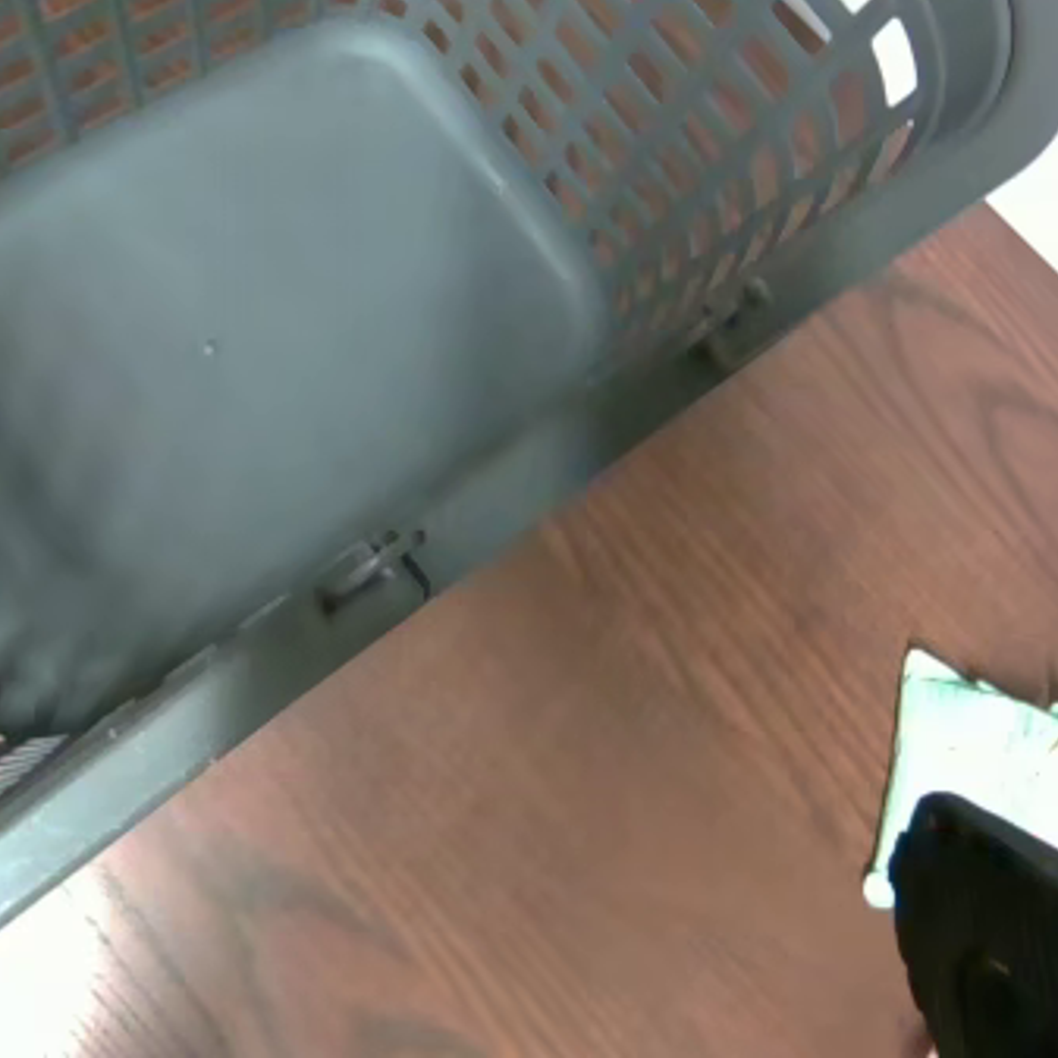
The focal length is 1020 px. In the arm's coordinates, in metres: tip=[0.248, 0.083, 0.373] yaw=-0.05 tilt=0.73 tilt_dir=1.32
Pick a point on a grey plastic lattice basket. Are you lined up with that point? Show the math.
Grey plastic lattice basket: pixel (32, 299)
Spot straight below the gripper: (234, 774)
Offset right in the image ~ -0.104 m
Offset up in the image ~ 0.209 m
Image right, in the arm's axes = (cos(yaw), sin(yaw)) = (cos(-0.05), sin(-0.05)) = (0.999, -0.050)
Image up, in the arm's axes = (-sin(yaw), cos(yaw)) = (0.050, 0.999)
Move = offset right * image right + offset up * image up = -0.104 * (0.999, -0.050) + 0.209 * (0.050, 0.999) = (-0.093, 0.214) m
Goal = tip + move = (0.248, 0.083) + (-0.093, 0.214) = (0.155, 0.297) m
Distance to move = sqrt((-0.093)**2 + 0.214**2) = 0.233 m
Lined up (within 0.02 m)? 0.233 >= 0.02, so no
